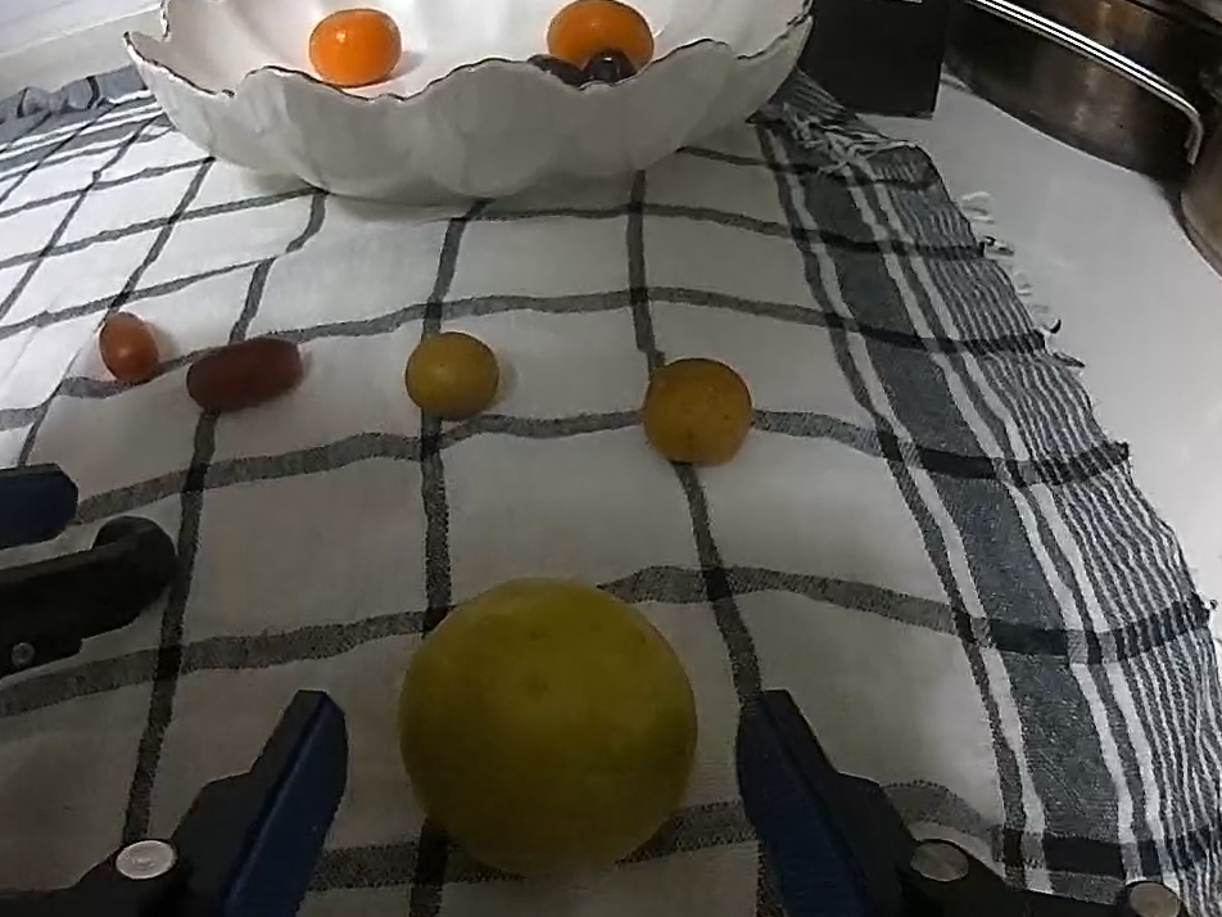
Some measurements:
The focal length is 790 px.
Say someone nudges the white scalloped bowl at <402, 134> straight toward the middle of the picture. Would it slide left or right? Right.
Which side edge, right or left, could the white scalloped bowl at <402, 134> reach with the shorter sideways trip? Left.
